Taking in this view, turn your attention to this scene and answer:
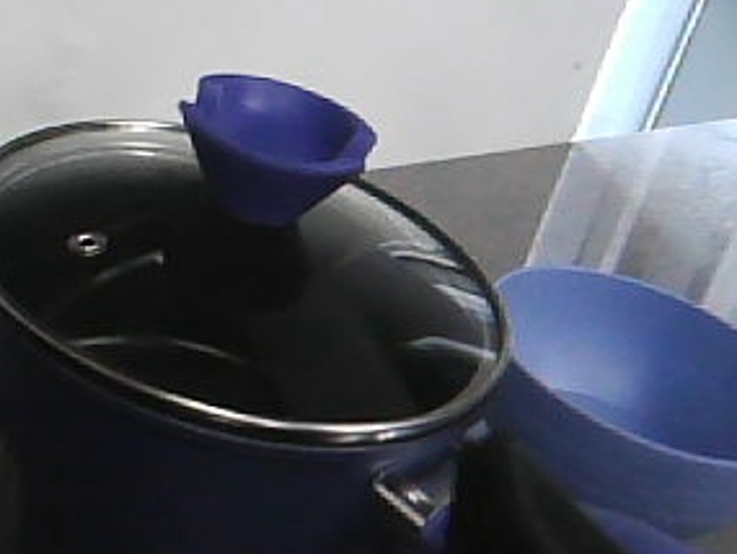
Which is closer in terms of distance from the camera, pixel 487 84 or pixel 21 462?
pixel 21 462

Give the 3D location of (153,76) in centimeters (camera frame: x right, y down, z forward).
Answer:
(-11.5, -10.7, 67.0)

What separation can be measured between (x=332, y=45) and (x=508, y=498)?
26.54 inches

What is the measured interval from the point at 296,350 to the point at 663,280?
0.534m

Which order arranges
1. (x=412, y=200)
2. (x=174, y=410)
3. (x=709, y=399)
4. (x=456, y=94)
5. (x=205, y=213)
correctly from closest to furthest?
(x=174, y=410)
(x=205, y=213)
(x=709, y=399)
(x=412, y=200)
(x=456, y=94)

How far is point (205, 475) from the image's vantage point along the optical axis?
1.042 feet

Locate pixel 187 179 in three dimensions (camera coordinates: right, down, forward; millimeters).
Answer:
(-57, -31, 400)

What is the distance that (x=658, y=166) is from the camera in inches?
39.60

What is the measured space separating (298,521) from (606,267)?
516 millimetres

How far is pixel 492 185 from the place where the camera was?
0.879m

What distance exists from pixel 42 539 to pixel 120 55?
0.357 meters

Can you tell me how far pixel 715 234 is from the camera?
91.8cm

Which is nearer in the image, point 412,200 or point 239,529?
point 239,529

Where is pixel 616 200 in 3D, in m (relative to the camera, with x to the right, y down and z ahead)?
(0.174, -0.055, 0.922)

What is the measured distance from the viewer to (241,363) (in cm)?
32.6

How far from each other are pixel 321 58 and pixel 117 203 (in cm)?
39.6

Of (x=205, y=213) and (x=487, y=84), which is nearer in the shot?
(x=205, y=213)

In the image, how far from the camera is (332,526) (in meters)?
0.338

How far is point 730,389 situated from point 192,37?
1.065 feet

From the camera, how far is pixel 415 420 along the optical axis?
0.333 metres

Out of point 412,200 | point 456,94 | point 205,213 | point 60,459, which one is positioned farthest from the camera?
point 456,94

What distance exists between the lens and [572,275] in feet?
2.103

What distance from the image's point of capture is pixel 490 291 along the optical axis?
0.394 metres
